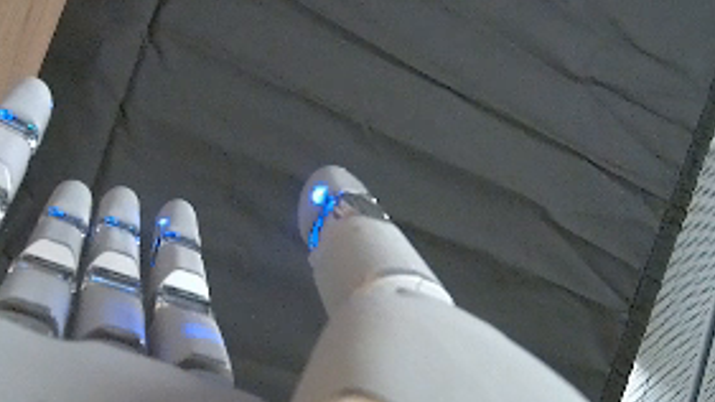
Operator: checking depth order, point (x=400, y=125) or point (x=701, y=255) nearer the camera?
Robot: Point (x=400, y=125).
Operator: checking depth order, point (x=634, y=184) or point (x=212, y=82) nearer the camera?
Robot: Point (x=212, y=82).
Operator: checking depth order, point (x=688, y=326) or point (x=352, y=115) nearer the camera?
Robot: Point (x=352, y=115).
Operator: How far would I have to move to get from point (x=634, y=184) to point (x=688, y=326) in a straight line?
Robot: 38.5 inches.
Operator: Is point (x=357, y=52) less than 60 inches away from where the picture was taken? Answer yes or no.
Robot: Yes.
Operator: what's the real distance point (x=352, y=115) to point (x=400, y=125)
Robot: 2.7 inches.
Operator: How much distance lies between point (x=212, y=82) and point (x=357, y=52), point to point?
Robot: 7.5 inches.
